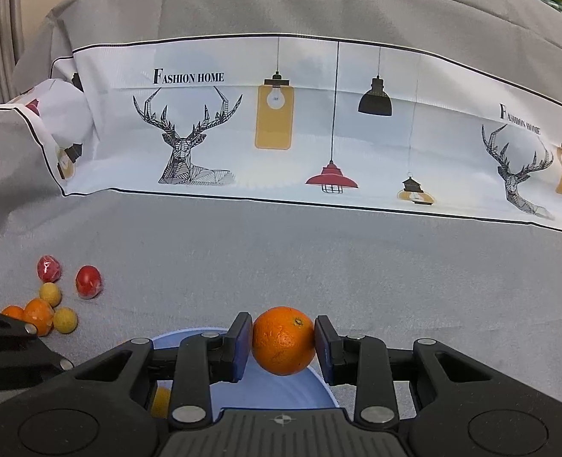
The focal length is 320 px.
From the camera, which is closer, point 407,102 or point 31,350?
point 31,350

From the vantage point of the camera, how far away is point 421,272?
13.61 inches

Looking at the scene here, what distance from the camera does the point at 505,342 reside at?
0.261m

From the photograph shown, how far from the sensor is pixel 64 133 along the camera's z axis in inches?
17.15

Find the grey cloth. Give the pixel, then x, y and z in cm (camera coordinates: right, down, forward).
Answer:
(373, 267), at (10.5, 4.3, 35.2)

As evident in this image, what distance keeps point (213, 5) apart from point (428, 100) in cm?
39.9

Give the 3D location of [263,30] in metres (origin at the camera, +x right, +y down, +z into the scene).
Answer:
(-0.029, -0.329, 0.456)

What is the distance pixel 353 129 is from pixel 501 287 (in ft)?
1.097

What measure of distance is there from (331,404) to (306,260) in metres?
0.177

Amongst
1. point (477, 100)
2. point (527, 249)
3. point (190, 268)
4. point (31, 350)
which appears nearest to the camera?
point (31, 350)

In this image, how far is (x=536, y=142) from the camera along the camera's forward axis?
452 mm

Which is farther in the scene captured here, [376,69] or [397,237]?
[376,69]

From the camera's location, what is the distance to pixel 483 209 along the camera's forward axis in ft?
1.508

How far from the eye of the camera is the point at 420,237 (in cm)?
39.6

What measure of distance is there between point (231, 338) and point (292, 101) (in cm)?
46.6

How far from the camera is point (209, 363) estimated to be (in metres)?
0.091

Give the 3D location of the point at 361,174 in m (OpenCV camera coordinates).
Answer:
(0.129, -0.089, 0.503)

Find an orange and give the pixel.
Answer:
[284,340]

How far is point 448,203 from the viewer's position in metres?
0.462
